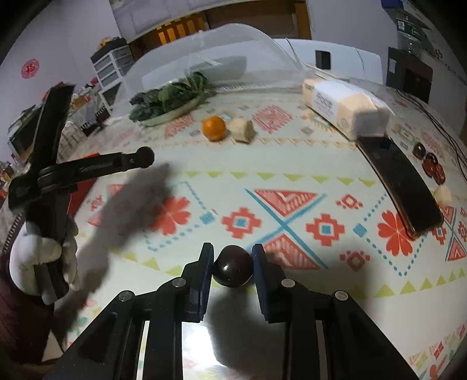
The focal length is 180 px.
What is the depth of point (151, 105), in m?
0.339
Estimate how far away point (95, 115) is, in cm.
47.3
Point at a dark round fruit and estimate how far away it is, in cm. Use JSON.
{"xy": [232, 269], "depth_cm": 10.4}
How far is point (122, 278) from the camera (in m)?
0.151
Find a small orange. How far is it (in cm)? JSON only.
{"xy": [213, 126], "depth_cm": 23.7}
